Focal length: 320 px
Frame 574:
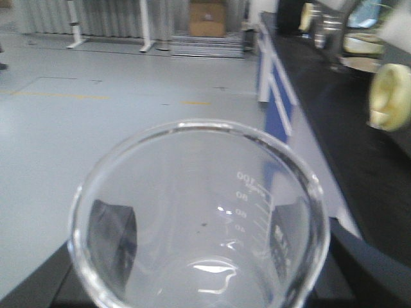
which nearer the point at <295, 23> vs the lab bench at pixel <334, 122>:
the lab bench at pixel <334, 122>
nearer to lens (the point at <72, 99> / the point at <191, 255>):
the point at <191, 255>
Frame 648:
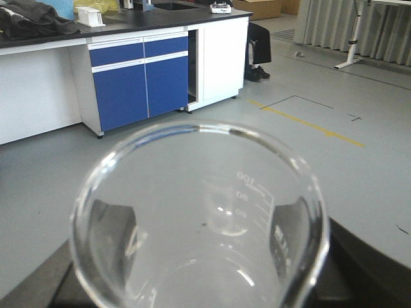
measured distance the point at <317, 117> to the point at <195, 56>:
1171 mm
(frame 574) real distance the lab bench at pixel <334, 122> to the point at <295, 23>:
1238 mm
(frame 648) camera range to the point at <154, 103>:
2455 mm
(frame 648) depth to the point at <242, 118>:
2722 mm
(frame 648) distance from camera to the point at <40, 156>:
2087 mm
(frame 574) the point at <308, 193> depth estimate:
97 mm
